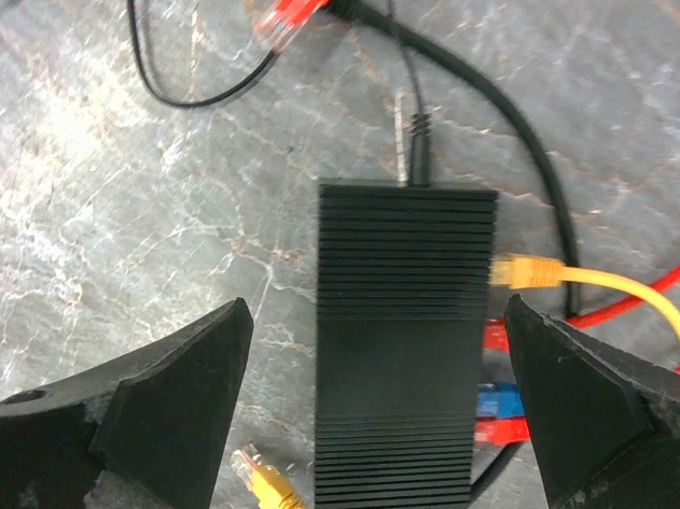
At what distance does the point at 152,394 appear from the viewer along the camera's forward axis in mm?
88

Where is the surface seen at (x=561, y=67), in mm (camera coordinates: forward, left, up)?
(184, -92, 77)

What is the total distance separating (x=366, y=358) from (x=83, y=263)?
0.378 ft

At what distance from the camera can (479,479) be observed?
0.698ft

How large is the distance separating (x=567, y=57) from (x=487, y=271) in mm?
96

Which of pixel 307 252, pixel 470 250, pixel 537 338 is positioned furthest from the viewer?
pixel 307 252

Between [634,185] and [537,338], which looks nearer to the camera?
[537,338]

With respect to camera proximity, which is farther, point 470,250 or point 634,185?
point 634,185

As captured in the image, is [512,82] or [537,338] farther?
[512,82]

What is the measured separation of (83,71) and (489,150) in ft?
0.510

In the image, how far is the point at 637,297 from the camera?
0.201 metres

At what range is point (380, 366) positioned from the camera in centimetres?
17.7

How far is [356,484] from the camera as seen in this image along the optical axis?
18.7cm

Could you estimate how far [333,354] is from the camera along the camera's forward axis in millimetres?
176

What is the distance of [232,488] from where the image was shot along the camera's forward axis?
0.214 m

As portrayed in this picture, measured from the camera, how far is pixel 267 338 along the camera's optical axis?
7.88 inches

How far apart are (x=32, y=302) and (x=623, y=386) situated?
0.202 m

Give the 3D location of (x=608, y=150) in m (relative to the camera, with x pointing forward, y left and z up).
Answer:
(0.192, -0.117, 0.046)

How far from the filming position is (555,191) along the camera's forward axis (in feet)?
0.625

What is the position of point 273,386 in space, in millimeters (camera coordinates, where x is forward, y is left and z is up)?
(205, 28, -57)

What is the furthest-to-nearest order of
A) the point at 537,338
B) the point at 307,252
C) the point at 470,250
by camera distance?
the point at 307,252
the point at 470,250
the point at 537,338

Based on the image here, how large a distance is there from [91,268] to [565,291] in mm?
200

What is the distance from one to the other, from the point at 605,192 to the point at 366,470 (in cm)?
15.7
